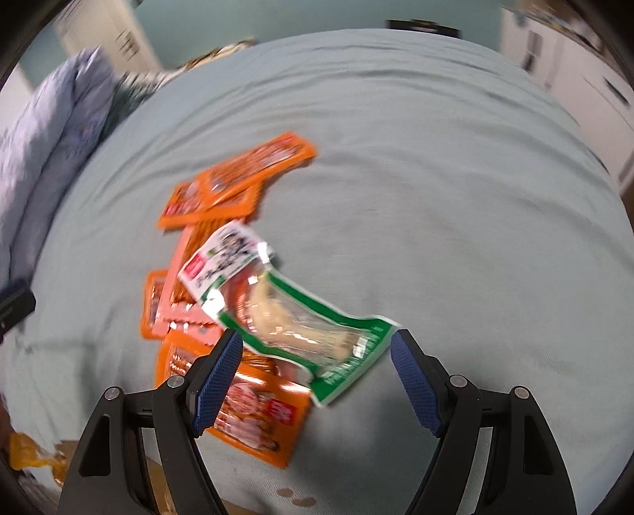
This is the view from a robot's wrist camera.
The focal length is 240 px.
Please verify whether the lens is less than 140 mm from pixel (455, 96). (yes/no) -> No.
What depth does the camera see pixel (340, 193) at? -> 205 mm.
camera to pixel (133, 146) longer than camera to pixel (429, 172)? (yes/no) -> Yes.
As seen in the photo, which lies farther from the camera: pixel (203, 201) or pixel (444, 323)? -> Pixel (203, 201).
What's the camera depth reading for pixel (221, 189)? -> 222 mm.
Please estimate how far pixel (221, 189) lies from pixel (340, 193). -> 116 mm.
